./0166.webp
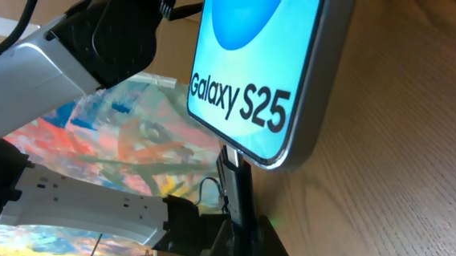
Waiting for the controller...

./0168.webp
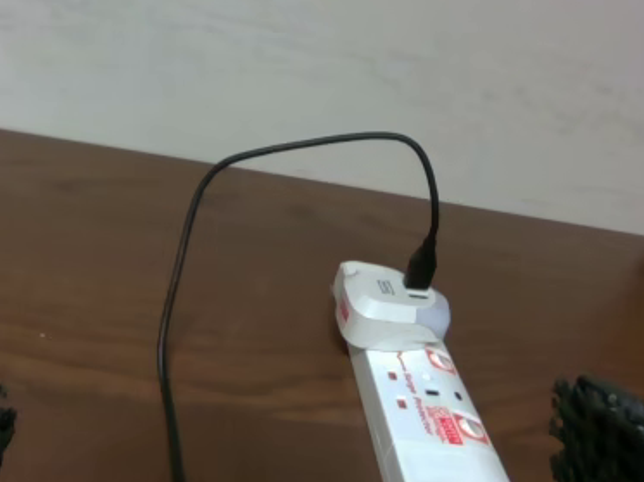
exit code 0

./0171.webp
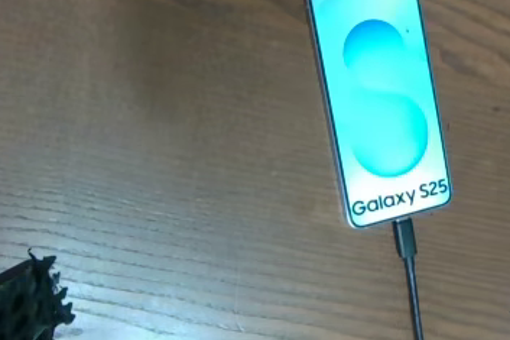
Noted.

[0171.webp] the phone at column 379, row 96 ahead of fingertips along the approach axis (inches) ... 7.3
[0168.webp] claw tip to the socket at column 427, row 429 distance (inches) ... 9.5
